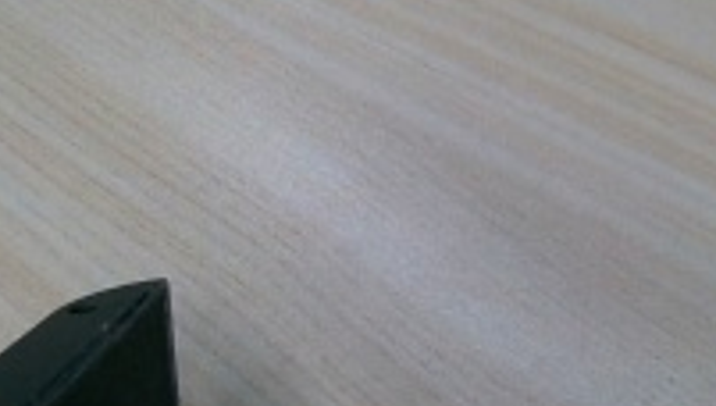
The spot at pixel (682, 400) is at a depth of 97 mm.
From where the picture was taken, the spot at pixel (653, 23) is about 133 mm away.
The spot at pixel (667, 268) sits 108 mm from the camera.
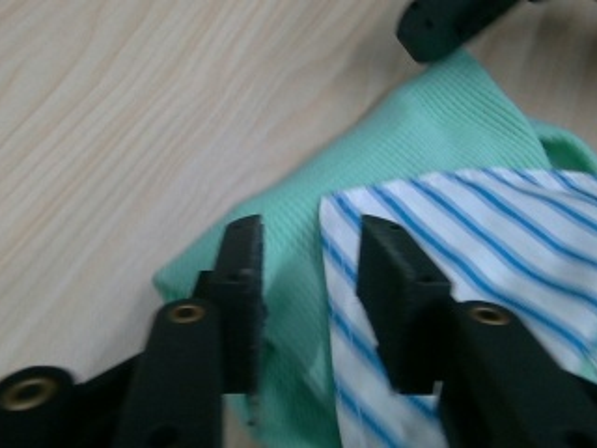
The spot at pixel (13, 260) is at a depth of 143 mm.
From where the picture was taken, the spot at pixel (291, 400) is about 120 mm away.
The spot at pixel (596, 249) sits 142 mm from the camera.
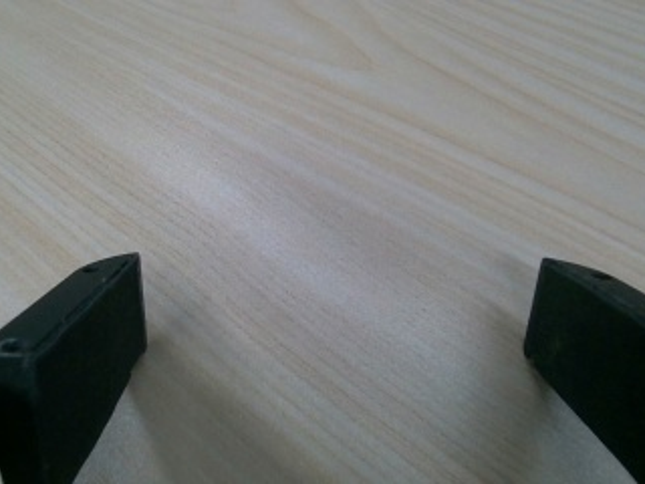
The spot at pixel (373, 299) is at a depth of 107 mm.
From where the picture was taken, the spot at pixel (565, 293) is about 79 mm away.
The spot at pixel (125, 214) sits 113 mm from the camera.
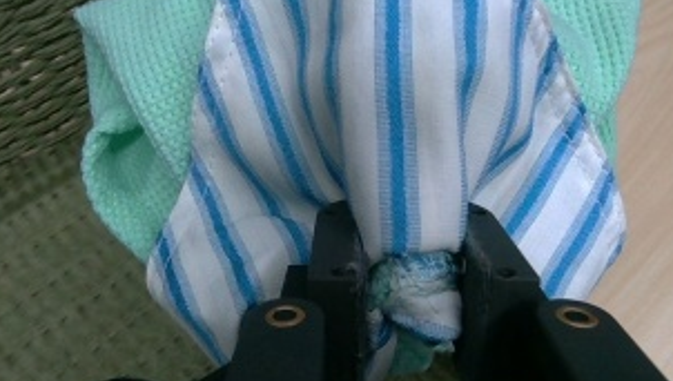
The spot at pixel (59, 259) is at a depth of 297 mm.
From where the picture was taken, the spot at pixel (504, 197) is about 103 mm away.
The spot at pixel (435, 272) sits 88 mm from the camera.
